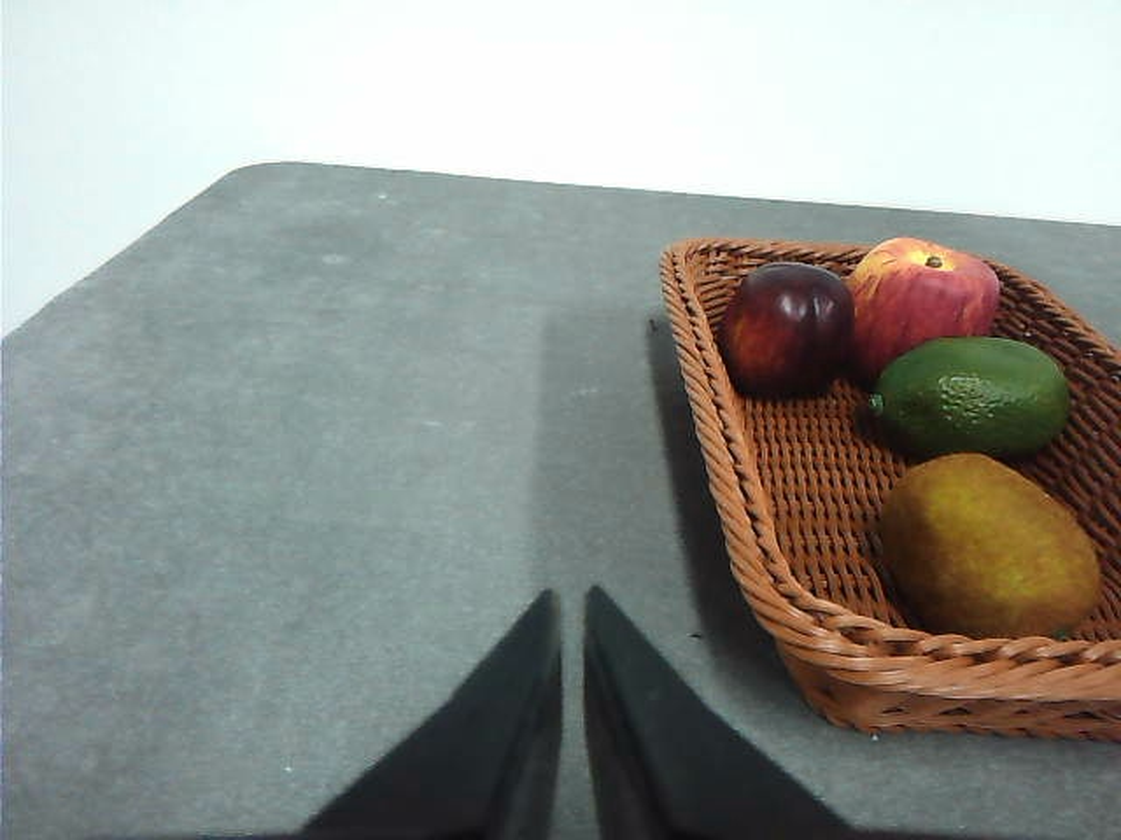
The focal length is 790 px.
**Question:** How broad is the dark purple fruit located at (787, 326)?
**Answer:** 6.0 centimeters.

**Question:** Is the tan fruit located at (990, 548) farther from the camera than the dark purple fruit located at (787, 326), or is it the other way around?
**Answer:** The dark purple fruit.

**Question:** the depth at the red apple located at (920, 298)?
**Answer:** 36.6 centimeters.

